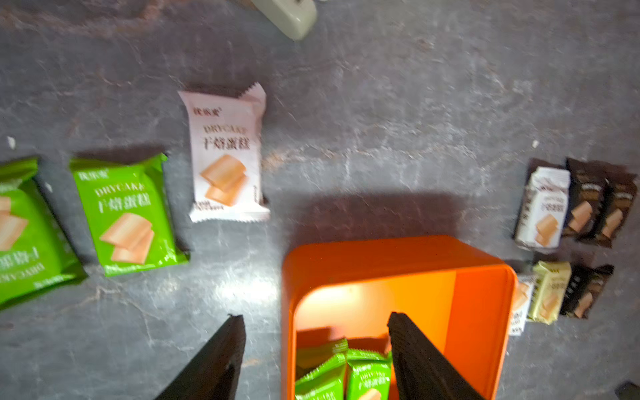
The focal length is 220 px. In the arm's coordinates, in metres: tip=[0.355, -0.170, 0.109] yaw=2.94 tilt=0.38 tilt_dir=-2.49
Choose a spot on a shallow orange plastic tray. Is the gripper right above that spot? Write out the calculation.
Shallow orange plastic tray: pixel (350, 272)
Going straight down, the gripper lands at: (288, 239)
Gap right in the image ≈ 0.035 m
Gap up in the image ≈ -0.008 m
Image right, in the arm's axes = (cos(yaw), sin(yaw)) = (cos(2.94), sin(2.94)) = (-0.980, 0.200)
Image up, in the arm's axes = (-sin(yaw), cos(yaw)) = (-0.200, -0.980)
Move = gap right · image right + gap up · image up = 0.035 · (-0.980, 0.200) + (-0.008) · (-0.200, -0.980) = (-0.033, 0.015) m
Goal = tip + move = (0.355, -0.170) + (-0.033, 0.015) = (0.322, -0.155) m
Length of the move = √((-0.033)² + 0.015²) = 0.036 m
Lined up (within 0.02 m)? 0.036 ≥ 0.02, so no
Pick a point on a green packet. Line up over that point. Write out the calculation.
Green packet: pixel (121, 192)
Going straight down, the gripper lands at: (288, 239)
Gap right in the image ≈ -0.107 m
Gap up in the image ≈ 0.044 m
Image right, in the arm's axes = (cos(yaw), sin(yaw)) = (cos(2.94), sin(2.94)) = (-0.980, 0.200)
Image up, in the arm's axes = (-sin(yaw), cos(yaw)) = (-0.200, -0.980)
Move = gap right · image right + gap up · image up = -0.107 · (-0.980, 0.200) + 0.044 · (-0.200, -0.980) = (0.096, -0.065) m
Goal = tip + move = (0.355, -0.170) + (0.096, -0.065) = (0.451, -0.235) m
Length of the move = √(0.096² + (-0.065)²) = 0.116 m
Lined up before the move (within 0.02 m)? 0.116 ≥ 0.02, so no
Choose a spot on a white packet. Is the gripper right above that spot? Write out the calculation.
White packet: pixel (225, 120)
Going straight down, the gripper lands at: (288, 239)
Gap right in the image ≈ -0.041 m
Gap up in the image ≈ 0.087 m
Image right, in the arm's axes = (cos(yaw), sin(yaw)) = (cos(2.94), sin(2.94)) = (-0.980, 0.200)
Image up, in the arm's axes = (-sin(yaw), cos(yaw)) = (-0.200, -0.980)
Move = gap right · image right + gap up · image up = -0.041 · (-0.980, 0.200) + 0.087 · (-0.200, -0.980) = (0.023, -0.093) m
Goal = tip + move = (0.355, -0.170) + (0.023, -0.093) = (0.378, -0.263) m
Length of the move = √(0.023² + (-0.093)²) = 0.096 m
Lined up (within 0.02 m)? 0.096 ≥ 0.02, so no
